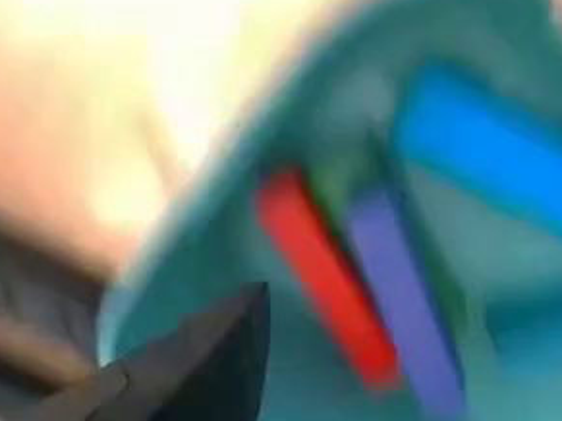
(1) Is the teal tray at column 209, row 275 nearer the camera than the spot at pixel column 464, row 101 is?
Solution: no
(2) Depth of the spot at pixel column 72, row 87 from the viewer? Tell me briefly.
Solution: Depth: 21.4 cm.
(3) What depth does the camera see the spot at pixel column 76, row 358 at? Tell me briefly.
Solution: Somewhere near 22.5 cm.
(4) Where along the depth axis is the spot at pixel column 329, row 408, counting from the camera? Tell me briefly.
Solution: The depth is 21.8 cm.
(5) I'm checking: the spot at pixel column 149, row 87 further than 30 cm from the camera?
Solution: no
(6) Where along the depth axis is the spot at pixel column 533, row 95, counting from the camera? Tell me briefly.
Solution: The depth is 19.0 cm.
